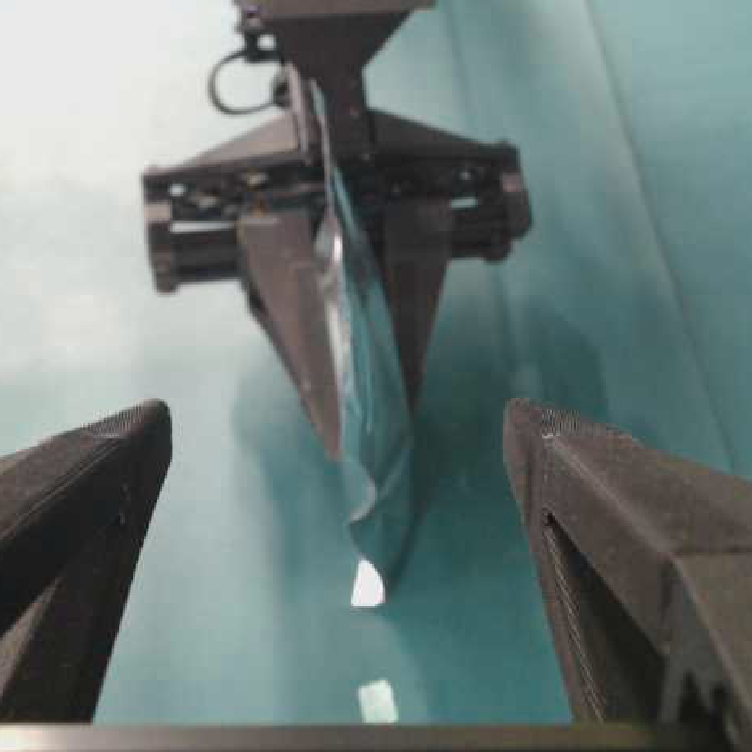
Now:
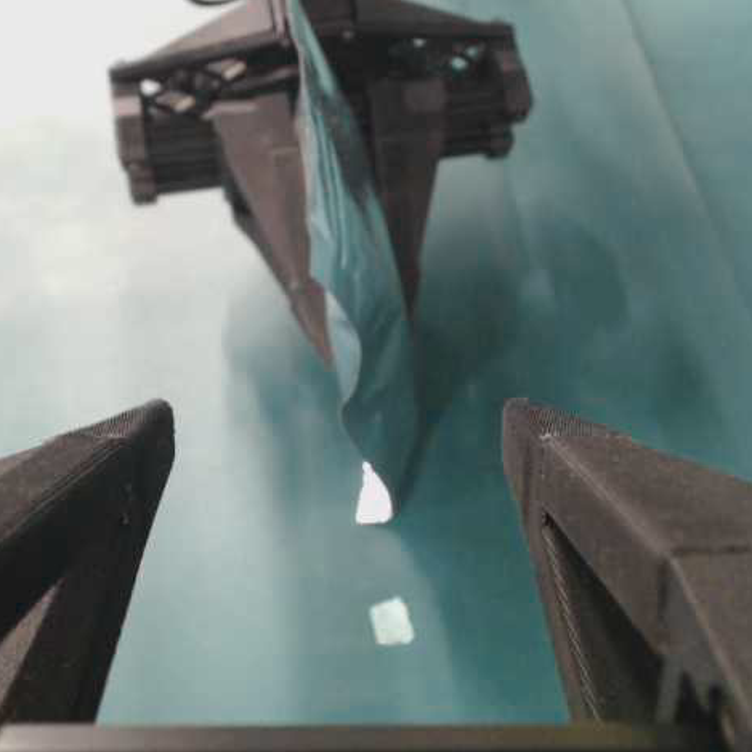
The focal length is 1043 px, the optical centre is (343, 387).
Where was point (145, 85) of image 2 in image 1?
[174, 188]
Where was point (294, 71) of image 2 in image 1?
[315, 187]
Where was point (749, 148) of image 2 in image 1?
[726, 259]
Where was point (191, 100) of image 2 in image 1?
[215, 199]
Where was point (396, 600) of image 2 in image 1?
[383, 682]
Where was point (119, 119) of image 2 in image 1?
[150, 224]
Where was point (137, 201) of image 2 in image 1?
[159, 289]
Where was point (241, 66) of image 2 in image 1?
[264, 176]
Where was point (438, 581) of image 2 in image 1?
[424, 664]
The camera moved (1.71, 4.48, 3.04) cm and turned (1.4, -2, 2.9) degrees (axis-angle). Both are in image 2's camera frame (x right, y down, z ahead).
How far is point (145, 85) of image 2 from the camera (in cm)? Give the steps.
Match in image 1: (174, 188)
Lens distortion: small
With the camera's turn undone = (174, 188) rotated by (-1.4, 2, -2.9) degrees = (203, 223)
Shift in y = 223 - 85 = 138 px
Pixels from centre = 223 - 387 = -164 px
Depth = (focal length · move down - pixels from centre · move ahead) / shift = (1043 · 4.48 - (-164) · 3.04) / 138 = (4672.64 - (-498.56)) / 138 = 5171.2 / 138 = 37.5 cm
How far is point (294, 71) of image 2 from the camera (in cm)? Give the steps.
Match in image 1: (315, 187)
Lens distortion: small
With the camera's turn undone = (315, 187) rotated by (-1.4, 2, -2.9) degrees = (342, 214)
Shift in y = 214 - 71 = 143 px
Pixels from centre = 214 - 387 = -173 px
Depth = (focal length · move down - pixels from centre · move ahead) / shift = (1043 · 4.48 - (-173) · 3.04) / 143 = (4672.64 - (-525.92)) / 143 = 5198.56 / 143 = 36.4 cm
